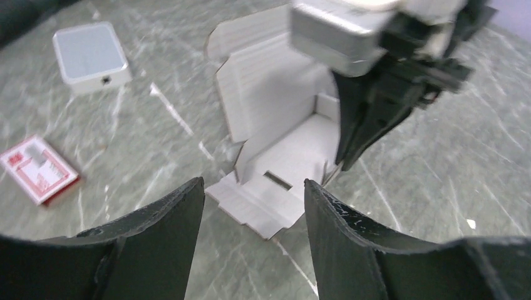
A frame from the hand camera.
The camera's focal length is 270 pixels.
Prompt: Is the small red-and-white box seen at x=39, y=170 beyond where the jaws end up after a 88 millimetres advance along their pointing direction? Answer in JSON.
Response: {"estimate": false}

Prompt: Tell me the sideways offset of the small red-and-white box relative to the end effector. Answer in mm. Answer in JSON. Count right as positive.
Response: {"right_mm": -205}

